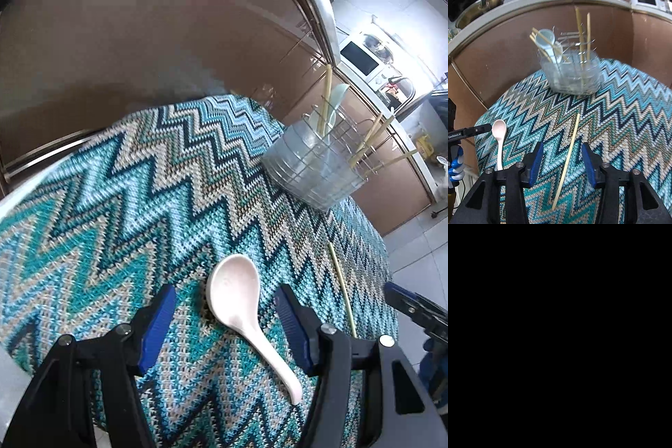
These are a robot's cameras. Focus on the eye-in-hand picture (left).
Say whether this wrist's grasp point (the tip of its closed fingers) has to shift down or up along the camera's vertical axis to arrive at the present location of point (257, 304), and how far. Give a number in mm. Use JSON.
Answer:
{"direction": "down", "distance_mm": 27}

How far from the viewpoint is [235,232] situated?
0.194m

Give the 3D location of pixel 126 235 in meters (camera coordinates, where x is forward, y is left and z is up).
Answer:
(0.136, 0.068, -0.007)

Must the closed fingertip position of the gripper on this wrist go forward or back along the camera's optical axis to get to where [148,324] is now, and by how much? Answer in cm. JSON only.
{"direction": "back", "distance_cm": 5.1}

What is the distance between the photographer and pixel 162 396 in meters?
0.093

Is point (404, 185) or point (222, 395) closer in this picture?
point (222, 395)

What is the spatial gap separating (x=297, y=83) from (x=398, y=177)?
716 mm

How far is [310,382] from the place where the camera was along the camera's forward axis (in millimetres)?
147

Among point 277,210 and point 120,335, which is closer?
point 120,335

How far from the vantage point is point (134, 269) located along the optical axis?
5.03 inches

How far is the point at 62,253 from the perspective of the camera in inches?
4.08

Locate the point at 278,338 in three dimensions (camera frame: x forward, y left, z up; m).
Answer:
(0.157, -0.047, -0.097)

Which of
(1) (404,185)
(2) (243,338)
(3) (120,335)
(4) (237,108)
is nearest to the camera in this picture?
(3) (120,335)

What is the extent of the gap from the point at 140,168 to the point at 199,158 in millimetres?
73

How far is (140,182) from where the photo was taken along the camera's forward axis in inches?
6.49

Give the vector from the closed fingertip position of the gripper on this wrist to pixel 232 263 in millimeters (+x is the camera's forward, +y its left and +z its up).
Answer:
(14, -4, 13)

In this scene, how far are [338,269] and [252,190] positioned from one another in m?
0.163

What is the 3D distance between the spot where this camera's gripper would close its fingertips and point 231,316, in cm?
2.4

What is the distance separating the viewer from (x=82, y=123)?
186 millimetres

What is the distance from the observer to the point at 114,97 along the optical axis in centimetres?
19.4

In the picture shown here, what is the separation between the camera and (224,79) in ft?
1.100

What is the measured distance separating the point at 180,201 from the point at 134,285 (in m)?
0.084

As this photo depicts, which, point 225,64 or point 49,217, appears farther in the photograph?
point 225,64

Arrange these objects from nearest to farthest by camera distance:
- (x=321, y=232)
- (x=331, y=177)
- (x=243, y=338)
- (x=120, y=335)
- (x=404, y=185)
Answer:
1. (x=120, y=335)
2. (x=243, y=338)
3. (x=331, y=177)
4. (x=321, y=232)
5. (x=404, y=185)

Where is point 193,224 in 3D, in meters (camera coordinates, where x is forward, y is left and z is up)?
(0.173, 0.025, -0.001)

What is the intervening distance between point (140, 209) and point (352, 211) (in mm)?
478

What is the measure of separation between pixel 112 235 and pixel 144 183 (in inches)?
2.20
